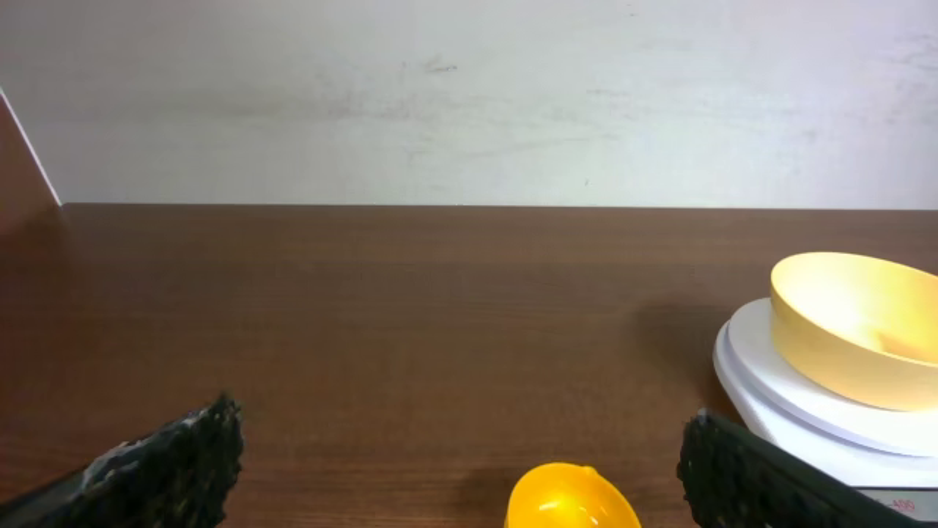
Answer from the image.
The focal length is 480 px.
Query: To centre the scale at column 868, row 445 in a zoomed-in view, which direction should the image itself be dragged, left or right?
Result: Left.
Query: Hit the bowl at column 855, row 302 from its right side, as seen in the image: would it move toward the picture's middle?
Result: Yes.
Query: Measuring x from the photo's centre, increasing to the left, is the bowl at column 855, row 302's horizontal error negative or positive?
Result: Negative.
